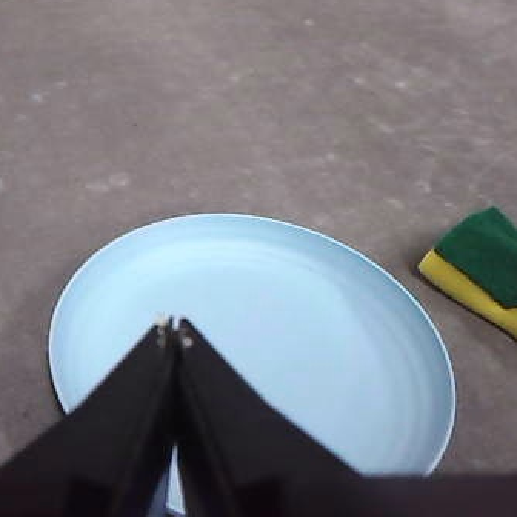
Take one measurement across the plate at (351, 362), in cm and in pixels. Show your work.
Actual size ≈ 20.7 cm
Edge pixels: (62, 293), (452, 374)
Size in the image = √((452 − 62)² + (374 − 293)²) = 398 px
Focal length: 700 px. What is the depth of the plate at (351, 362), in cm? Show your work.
Distance from the camera = focal length × actual size ÷ size in the image = 700 × 20.7 ÷ 398 = 36.4 cm
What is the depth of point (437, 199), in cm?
51.7
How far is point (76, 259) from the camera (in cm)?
43.4
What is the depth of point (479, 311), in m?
0.416
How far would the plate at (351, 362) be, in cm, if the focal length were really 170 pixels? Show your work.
Distance from the camera = focal length × actual size ÷ size in the image = 170 × 20.7 ÷ 398 = 8.8 cm
